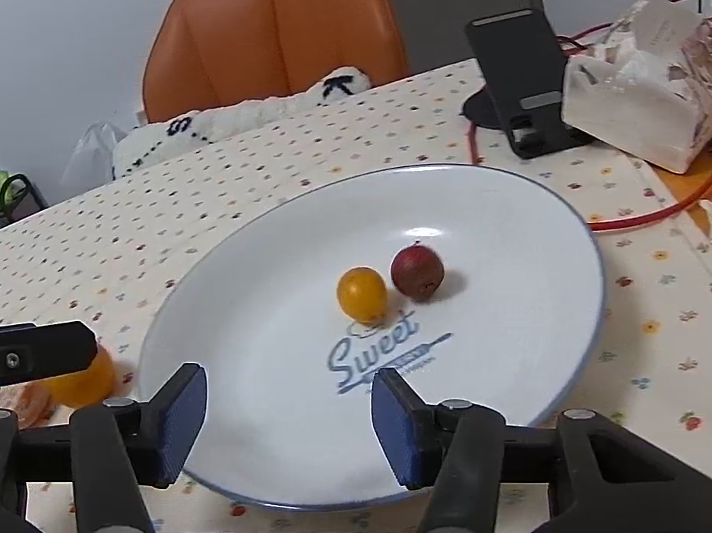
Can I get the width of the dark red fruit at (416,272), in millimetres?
26 millimetres
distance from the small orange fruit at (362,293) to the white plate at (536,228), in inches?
3.4 inches
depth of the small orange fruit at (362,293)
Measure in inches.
10.2 inches
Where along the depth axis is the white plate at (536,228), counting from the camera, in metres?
0.240 metres
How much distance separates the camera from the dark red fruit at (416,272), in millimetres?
254 millimetres
